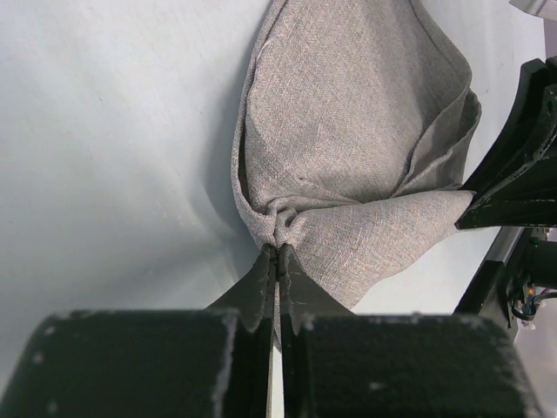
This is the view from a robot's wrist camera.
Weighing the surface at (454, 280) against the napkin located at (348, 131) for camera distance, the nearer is the napkin located at (348, 131).
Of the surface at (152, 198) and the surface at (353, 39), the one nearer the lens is the surface at (152, 198).
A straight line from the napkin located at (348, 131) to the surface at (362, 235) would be 2.7 inches long.
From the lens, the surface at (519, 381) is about 1.3 inches away.
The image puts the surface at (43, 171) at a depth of 4.0 inches.
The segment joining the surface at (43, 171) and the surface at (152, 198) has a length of 1.3 inches.
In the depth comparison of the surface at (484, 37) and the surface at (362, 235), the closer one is the surface at (362, 235).
